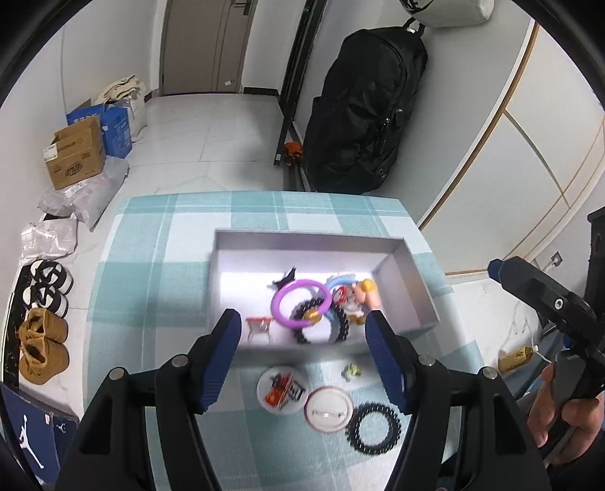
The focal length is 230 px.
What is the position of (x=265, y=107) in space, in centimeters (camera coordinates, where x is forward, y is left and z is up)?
(169.1, 31.5, 130.1)

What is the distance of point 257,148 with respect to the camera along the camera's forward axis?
120.1cm

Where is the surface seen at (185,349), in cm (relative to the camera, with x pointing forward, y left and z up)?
(17.0, 10.0, -7.9)

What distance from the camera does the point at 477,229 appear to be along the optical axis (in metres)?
0.54

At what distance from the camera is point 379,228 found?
1.063 ft

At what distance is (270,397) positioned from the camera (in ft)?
0.52

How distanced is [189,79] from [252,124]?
3.686 ft

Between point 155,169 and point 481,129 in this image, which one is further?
point 155,169

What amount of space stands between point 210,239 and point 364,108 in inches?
14.35

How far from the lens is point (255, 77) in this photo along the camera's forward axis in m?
1.75

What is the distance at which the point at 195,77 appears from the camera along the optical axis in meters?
1.58

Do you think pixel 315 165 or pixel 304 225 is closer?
pixel 304 225

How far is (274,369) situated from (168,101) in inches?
93.11

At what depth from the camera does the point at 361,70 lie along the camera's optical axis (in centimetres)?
33.2

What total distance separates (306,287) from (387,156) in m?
0.37

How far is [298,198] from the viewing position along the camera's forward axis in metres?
0.33

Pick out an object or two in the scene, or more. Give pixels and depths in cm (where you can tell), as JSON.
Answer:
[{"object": "teal-and-white checked tablecloth", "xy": [182, 234], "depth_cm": 24.1}, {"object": "small red trinket", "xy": [260, 328], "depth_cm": 19.4}, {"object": "purple plastic ring bracelet", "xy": [301, 302]}, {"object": "tall black bag", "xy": [363, 109], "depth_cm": 37.0}, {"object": "tiny yellow-green charm", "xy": [352, 372], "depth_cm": 18.7}, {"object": "black beaded bracelet", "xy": [340, 321]}]

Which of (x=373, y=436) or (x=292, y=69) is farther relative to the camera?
(x=292, y=69)
